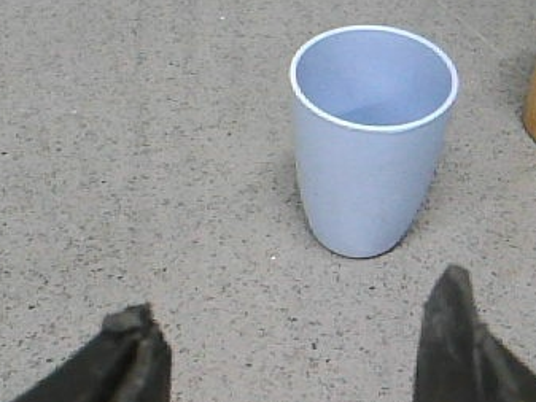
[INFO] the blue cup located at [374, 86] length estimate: 5 inches.
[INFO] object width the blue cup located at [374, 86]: 3 inches.
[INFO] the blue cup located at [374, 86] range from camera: 16 inches.
